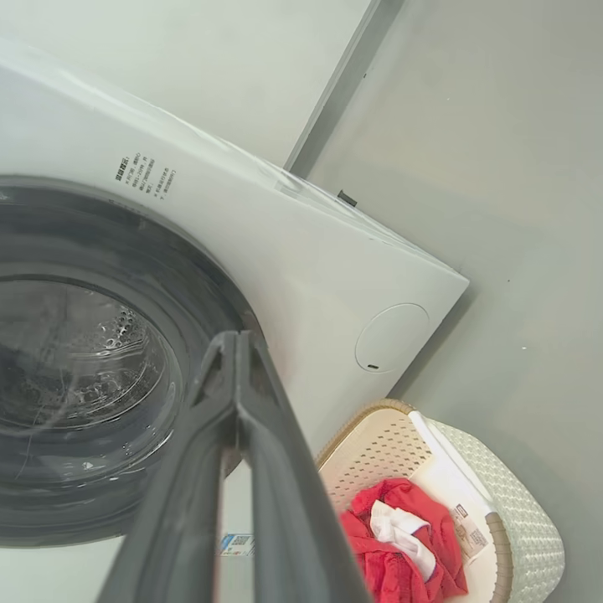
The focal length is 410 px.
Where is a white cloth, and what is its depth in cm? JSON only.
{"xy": [394, 524], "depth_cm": 46.7}
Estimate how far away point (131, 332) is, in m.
0.469
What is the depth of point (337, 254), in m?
0.462
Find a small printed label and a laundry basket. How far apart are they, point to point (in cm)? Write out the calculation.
Small printed label: pixel (148, 177), depth ~ 37.2 cm
Laundry basket: pixel (394, 445), depth ~ 50.2 cm
Difference in the image plane ~ 38.4 cm
Depth difference = 50.2 - 37.2 = 13.0 cm
Distance = sqrt(difference in the image plane**2 + depth difference**2) = sqrt(38.4**2 + 13.0**2) = 40.5 cm
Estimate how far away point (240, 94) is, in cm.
88.4
